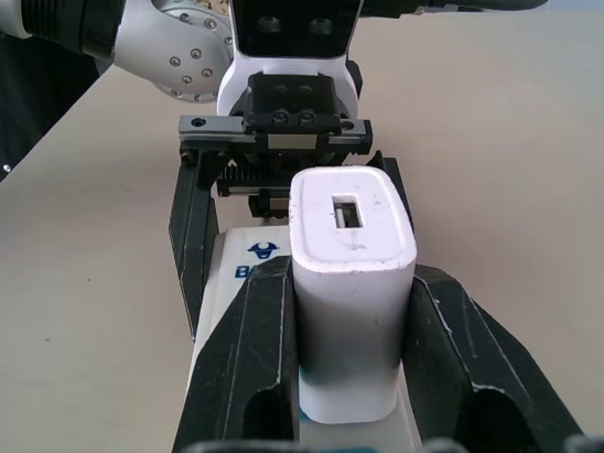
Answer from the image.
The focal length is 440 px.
Operator: What's the z-distance of the spot at pixel (227, 179) from the camera? (in cm) Answer in a sentence.
Robot: It's about 18.8cm away.
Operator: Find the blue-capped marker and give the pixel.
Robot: I can't tell, because I don't see any blue-capped marker.
Operator: How far back from the lens is the small white boxy plastic charger? (in cm) Tell me briefly.
Robot: Around 7.8cm.
